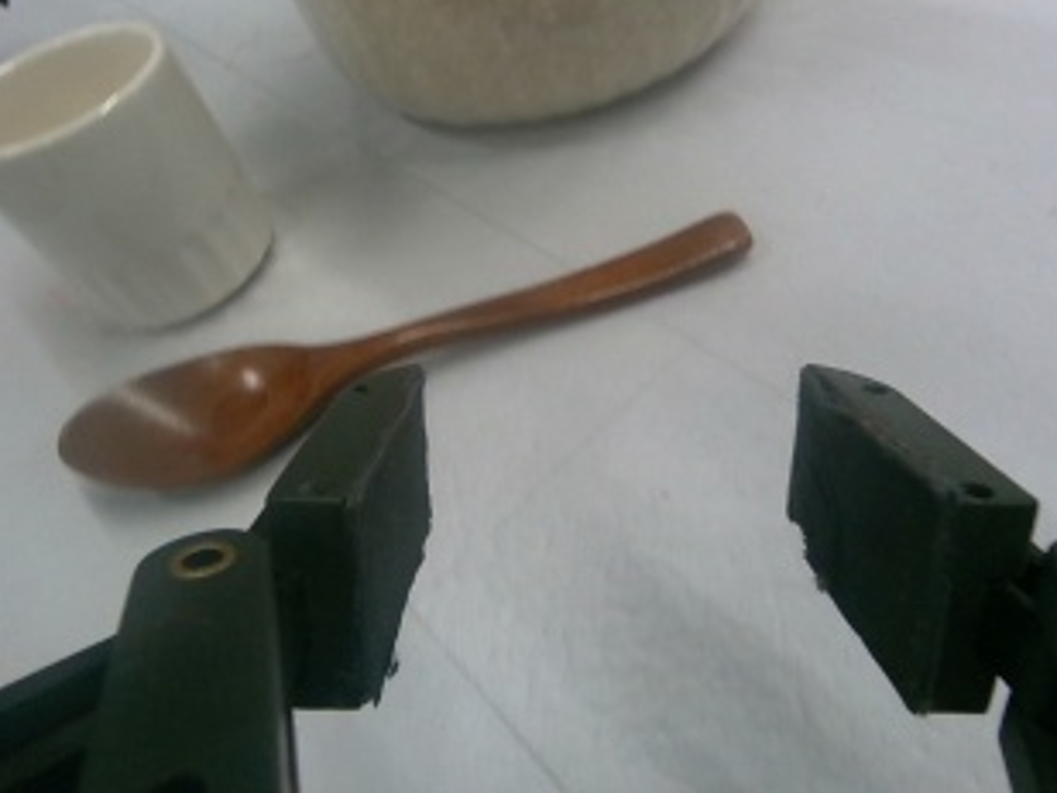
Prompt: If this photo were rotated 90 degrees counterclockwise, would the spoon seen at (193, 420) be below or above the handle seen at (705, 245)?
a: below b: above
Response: a

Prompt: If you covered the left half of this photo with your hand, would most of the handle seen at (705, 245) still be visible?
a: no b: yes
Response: b

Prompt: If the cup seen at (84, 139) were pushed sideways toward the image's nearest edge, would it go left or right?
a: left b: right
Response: a

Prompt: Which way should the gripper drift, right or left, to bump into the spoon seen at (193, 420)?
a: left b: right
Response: a

